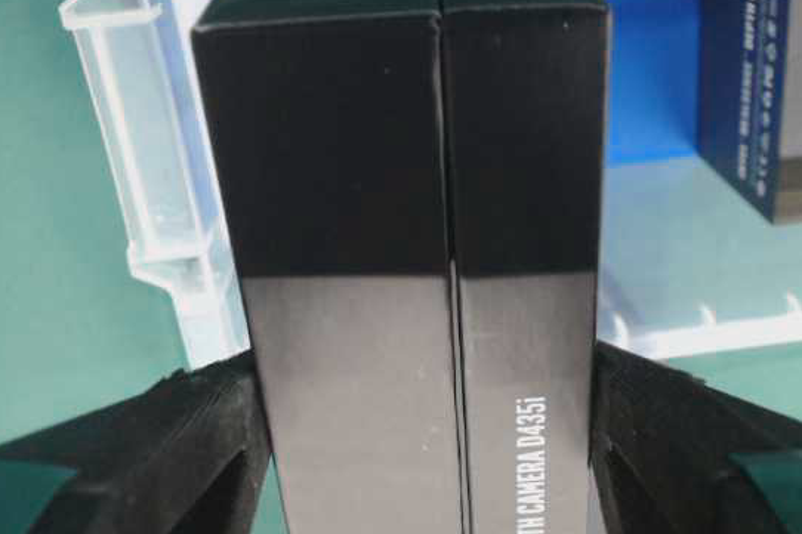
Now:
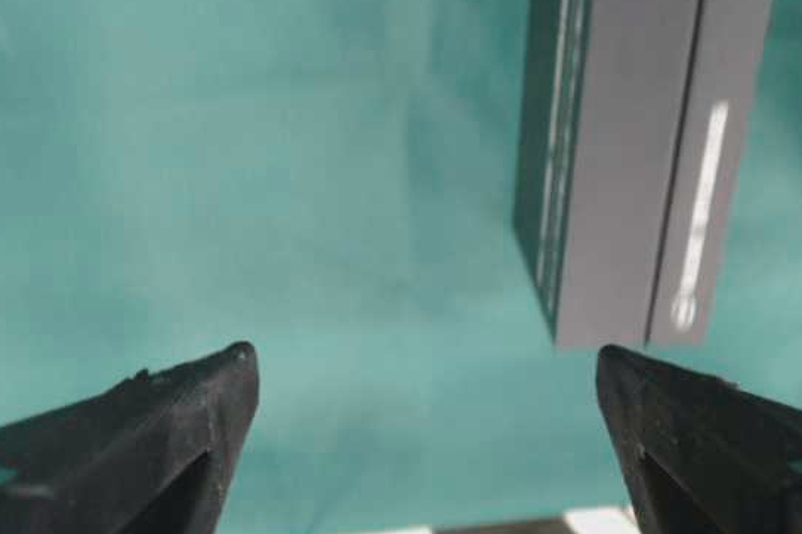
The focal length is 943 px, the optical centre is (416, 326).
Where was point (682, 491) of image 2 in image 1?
on the gripper
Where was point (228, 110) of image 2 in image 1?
hidden
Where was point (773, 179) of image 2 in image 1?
hidden
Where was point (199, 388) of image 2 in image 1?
on the gripper
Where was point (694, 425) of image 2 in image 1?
on the gripper
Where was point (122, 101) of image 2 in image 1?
hidden
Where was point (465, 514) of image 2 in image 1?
out of view
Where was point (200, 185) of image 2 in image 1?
hidden
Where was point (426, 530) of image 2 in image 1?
out of view
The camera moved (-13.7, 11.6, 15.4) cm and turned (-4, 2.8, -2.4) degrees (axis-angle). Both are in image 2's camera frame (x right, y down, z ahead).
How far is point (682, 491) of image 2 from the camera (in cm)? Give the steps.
Match in image 1: it moves with the camera, so can't triangulate
Estimated depth ~ 13.7 cm
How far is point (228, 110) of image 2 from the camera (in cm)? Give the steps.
Match in image 1: hidden, so can't triangulate
Estimated depth ~ 35.1 cm
